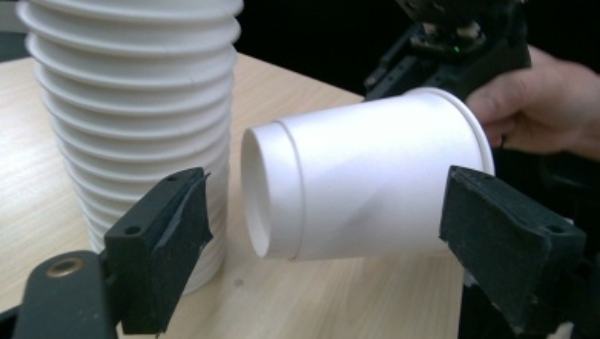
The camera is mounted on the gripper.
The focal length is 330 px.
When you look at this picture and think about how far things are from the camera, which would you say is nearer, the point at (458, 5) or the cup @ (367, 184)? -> The cup @ (367, 184).
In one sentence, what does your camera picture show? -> It shows a white paper cup lying sideways beside a stack of white cups at a light wooden table, with a person's hand and black equipment behind it.
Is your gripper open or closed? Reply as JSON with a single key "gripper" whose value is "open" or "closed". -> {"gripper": "open"}
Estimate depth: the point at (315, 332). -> 22.4 cm.
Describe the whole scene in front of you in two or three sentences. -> A white paper cup is tipped on its side in front of me, with a tall stack of similar white cups standing to its left on a light wood-coloured table. My two black gripper jaws come in from the left and right edges of the view. Behind the tipped cup there is some black equipment and a person's hand against a dark background.
